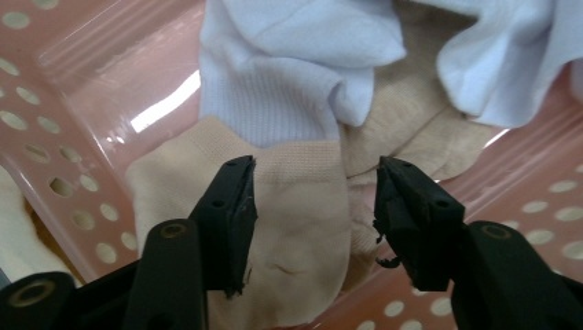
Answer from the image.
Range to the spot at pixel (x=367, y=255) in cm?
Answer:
13.9
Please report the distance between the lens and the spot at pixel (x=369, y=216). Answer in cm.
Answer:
13.7
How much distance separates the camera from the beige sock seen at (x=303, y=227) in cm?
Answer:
11.6
